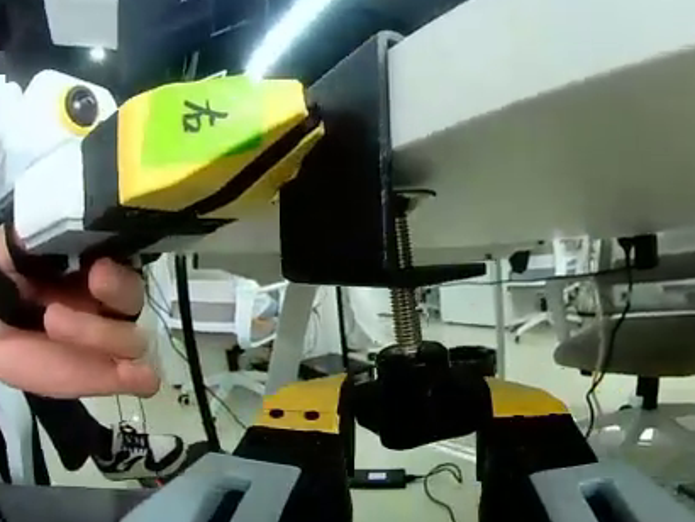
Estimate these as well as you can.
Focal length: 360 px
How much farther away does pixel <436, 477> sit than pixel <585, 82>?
By about 91.8 centimeters.
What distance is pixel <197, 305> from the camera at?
139.3 centimeters from the camera.
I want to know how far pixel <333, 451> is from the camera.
7.4 centimeters from the camera.
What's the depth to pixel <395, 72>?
It's 6.4 centimeters away.
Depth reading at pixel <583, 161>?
Close to 6.3 centimeters.
